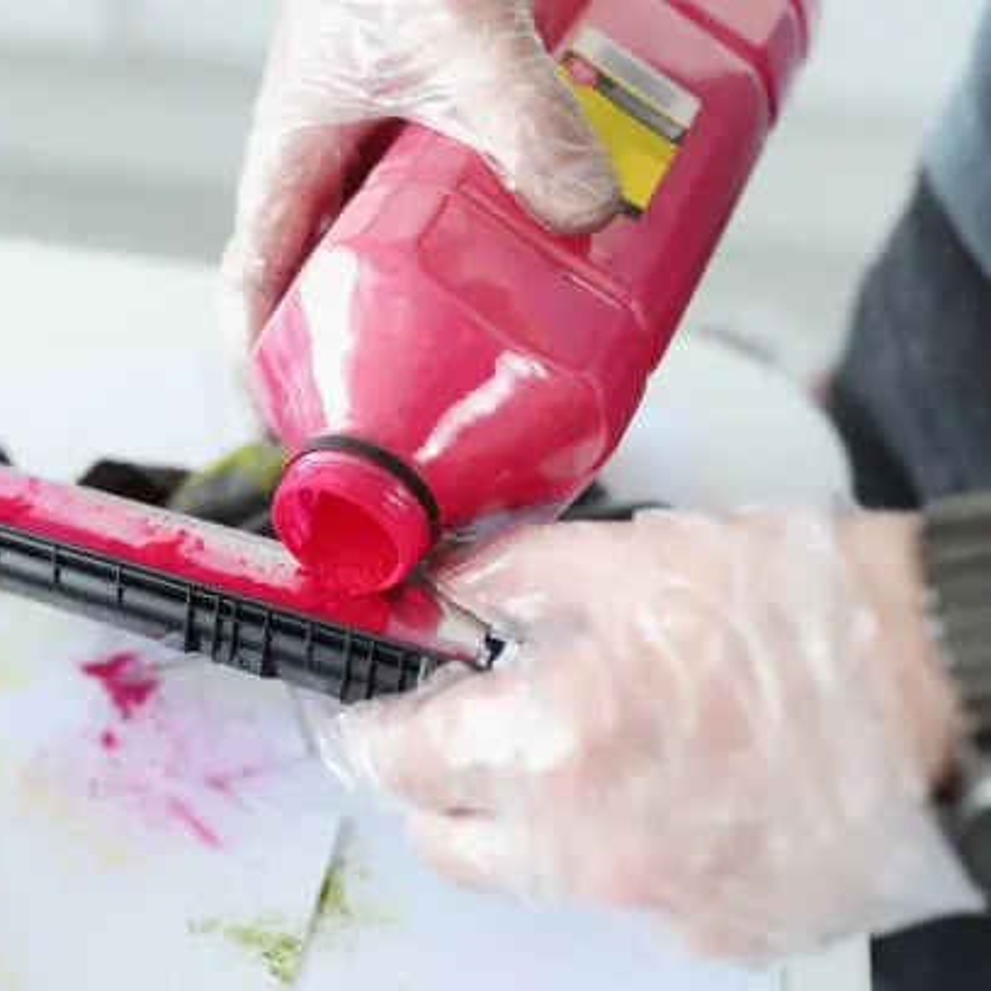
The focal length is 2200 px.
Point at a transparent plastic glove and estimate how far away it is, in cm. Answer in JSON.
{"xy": [691, 729], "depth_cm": 55.9}
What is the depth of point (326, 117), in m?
0.683
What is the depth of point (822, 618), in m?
0.555
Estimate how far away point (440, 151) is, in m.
0.637
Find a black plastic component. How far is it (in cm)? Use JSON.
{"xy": [81, 584], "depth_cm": 65.5}
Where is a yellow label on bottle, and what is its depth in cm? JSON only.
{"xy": [630, 112], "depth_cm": 65.7}
